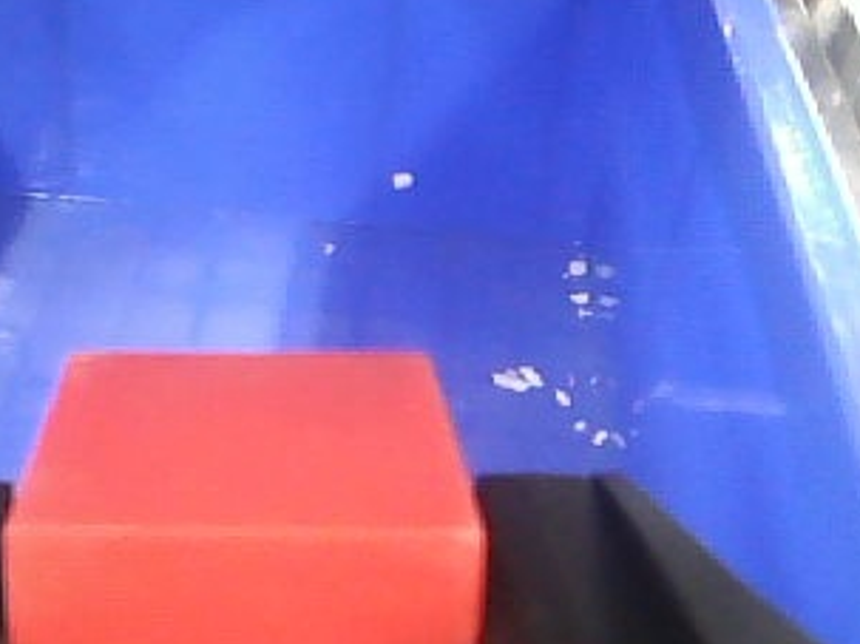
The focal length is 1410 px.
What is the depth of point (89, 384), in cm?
12.0
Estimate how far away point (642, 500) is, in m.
0.104
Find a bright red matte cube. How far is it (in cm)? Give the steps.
Location: (245, 554)
Edges: (12, 636), (478, 636)
Span in the image = 478 - 12 = 466 px
Physical span ≈ 3.3 cm
Depth = focal length · physical span / span in the image = 1410 · 3.3 / 466 = 10.0 cm
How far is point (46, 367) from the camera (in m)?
0.522
